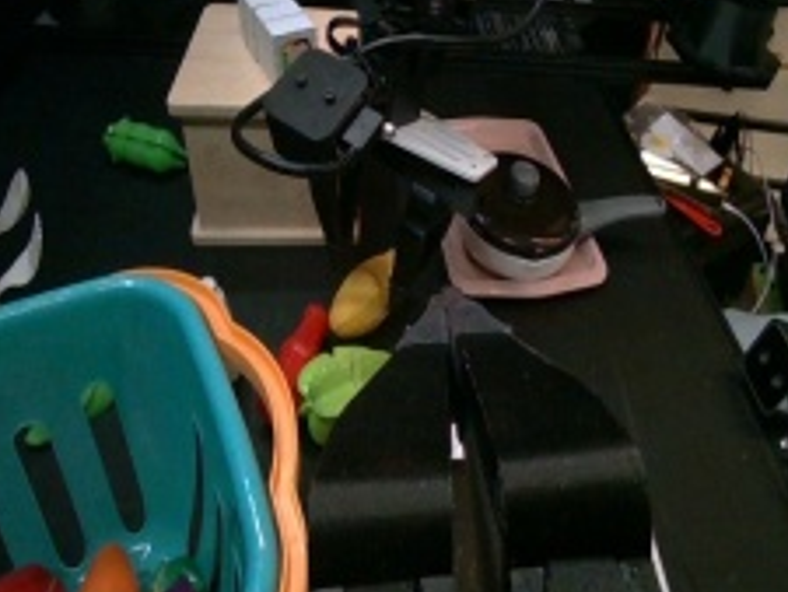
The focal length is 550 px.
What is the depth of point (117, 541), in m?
0.304
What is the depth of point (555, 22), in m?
0.847
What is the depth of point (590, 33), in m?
0.867
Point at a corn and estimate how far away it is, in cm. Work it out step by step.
Location: (362, 303)
Edge pixels: (339, 290), (391, 297)
Apparent size = √((391 − 339)² + (297 − 290)²) = 52 px
Actual size ≈ 4.0 cm
Distance from the camera = focal length × actual size / apparent size = 550 × 4.0 / 52 = 42.3 cm
